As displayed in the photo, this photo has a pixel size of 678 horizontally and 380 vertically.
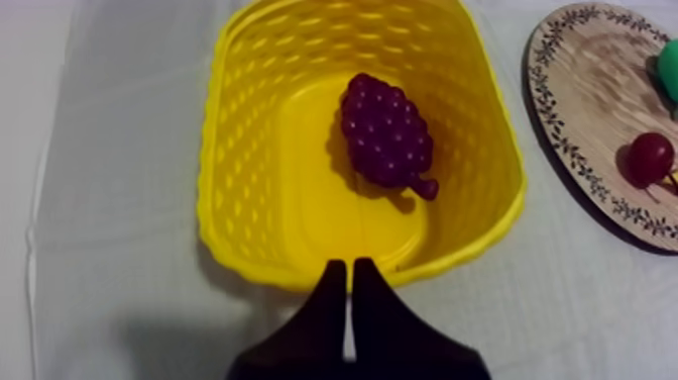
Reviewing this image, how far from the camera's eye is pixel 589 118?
33.8cm

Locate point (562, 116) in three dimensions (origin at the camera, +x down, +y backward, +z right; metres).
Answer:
(-0.075, -0.333, 0.220)

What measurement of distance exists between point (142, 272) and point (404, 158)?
254mm

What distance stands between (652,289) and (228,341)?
39.0 centimetres

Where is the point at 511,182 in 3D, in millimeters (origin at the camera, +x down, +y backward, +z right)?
(-6, -216, 102)

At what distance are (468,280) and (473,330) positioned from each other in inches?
1.65

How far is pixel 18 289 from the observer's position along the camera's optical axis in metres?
0.310

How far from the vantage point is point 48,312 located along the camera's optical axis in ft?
1.036

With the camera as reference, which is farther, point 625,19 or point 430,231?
point 625,19

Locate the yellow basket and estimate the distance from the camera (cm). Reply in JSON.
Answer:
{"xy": [243, 152], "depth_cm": 29.6}

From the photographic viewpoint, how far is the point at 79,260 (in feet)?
1.096

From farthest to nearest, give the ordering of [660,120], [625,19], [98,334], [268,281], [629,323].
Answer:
[625,19] → [660,120] → [98,334] → [629,323] → [268,281]

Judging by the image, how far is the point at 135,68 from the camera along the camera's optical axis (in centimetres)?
41.6

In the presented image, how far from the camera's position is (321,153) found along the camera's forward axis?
1.145 ft

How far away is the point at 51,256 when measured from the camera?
0.338 m

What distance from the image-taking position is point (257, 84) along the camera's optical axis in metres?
0.329

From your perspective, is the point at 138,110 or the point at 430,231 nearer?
the point at 430,231

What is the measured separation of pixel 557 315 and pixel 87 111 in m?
0.548
